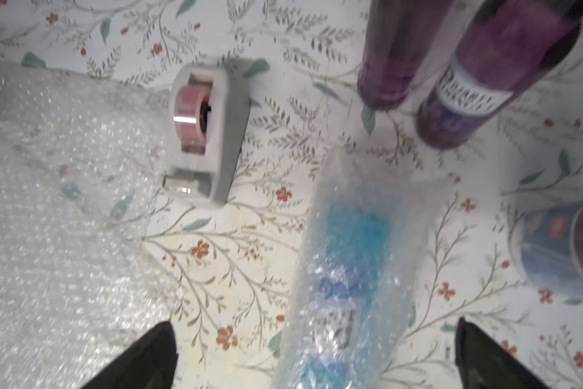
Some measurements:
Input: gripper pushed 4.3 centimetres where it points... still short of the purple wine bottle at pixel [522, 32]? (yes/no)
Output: yes
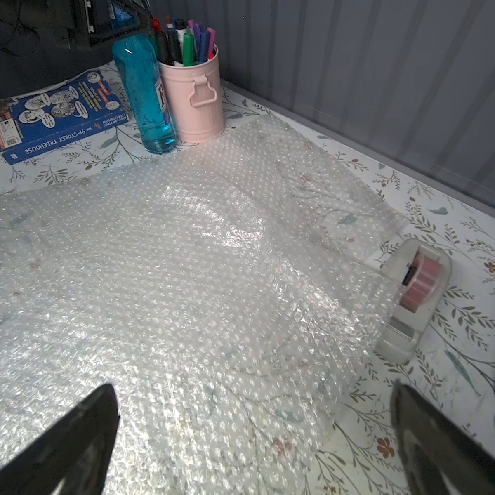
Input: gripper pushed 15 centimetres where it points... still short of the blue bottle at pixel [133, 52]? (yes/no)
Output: yes
